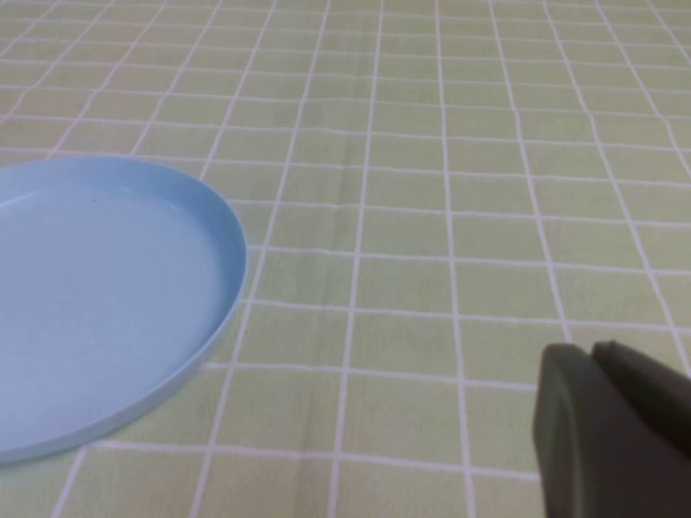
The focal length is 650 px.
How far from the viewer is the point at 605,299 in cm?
32.7

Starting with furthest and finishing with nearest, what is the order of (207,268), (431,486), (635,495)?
1. (207,268)
2. (431,486)
3. (635,495)

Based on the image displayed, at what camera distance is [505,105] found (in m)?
0.471

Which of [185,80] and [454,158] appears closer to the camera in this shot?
[454,158]

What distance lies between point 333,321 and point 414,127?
0.189 m

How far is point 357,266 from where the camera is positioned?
1.122 feet

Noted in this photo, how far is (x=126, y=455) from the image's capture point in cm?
25.9

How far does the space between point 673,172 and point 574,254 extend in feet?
0.368

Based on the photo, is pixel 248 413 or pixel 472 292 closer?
pixel 248 413

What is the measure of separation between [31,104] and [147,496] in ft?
1.094

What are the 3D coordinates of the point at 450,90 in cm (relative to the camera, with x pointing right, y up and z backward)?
(8.0, 13.6, -48.7)

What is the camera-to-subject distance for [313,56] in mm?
528

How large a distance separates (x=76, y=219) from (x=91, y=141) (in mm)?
88

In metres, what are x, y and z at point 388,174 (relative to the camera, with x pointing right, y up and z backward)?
(0.028, 0.061, -0.405)

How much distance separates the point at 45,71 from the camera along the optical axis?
504mm

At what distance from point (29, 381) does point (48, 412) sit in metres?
0.020

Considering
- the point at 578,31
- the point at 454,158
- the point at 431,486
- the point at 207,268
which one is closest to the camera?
the point at 431,486

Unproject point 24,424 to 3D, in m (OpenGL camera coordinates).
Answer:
(-0.129, -0.062, -0.268)

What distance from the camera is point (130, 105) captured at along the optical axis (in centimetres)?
46.7

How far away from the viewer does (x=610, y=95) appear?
48.1cm

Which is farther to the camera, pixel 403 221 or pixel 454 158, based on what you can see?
pixel 454 158

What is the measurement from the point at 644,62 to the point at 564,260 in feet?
0.874

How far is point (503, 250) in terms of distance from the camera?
0.353 metres
